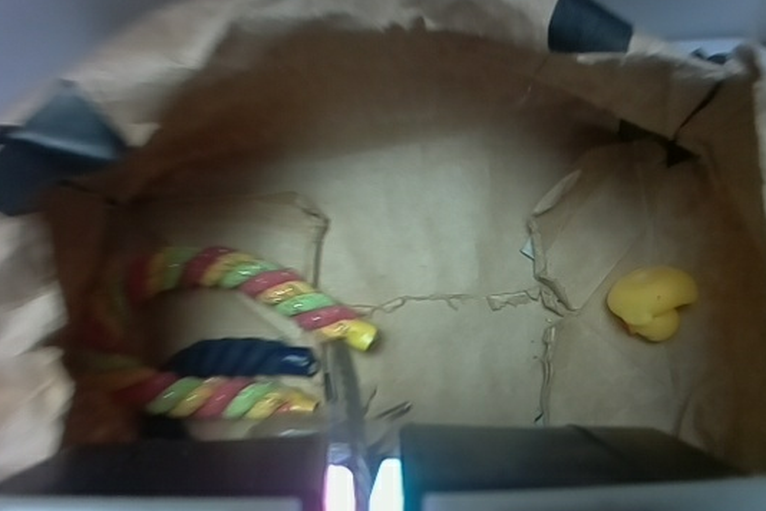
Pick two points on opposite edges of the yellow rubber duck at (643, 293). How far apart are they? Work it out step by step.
True span ≈ 2.8 cm
Edge pixels: (620, 278), (679, 316)
Apparent span = √((679 − 620)² + (316 − 278)²) = 70 px
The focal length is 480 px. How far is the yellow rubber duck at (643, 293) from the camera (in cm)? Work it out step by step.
Depth = focal length × true span ÷ apparent span = 480 × 2.8 ÷ 70 = 19.2 cm
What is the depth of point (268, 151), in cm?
21.8
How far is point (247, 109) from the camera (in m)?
0.197
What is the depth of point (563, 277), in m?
0.212
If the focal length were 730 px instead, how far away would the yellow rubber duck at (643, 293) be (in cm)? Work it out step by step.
Depth = focal length × true span ÷ apparent span = 730 × 2.8 ÷ 70 = 29.2 cm
